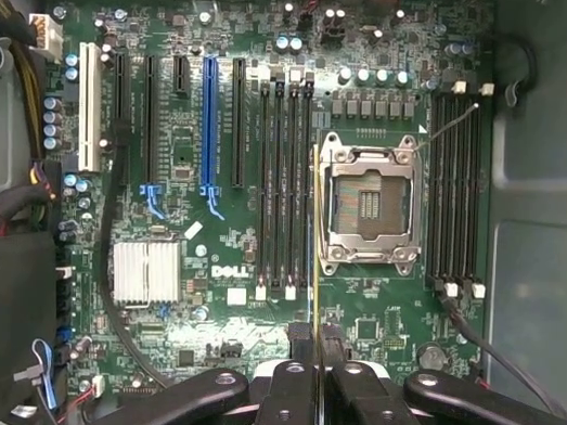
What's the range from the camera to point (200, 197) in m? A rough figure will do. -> 0.31 metres
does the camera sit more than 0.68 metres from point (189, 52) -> no
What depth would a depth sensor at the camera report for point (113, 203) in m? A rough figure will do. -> 0.30 metres
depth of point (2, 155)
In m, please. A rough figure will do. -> 0.27 metres
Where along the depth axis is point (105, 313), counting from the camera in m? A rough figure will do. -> 0.31 metres
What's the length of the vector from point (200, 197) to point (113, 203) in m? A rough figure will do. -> 0.06 metres
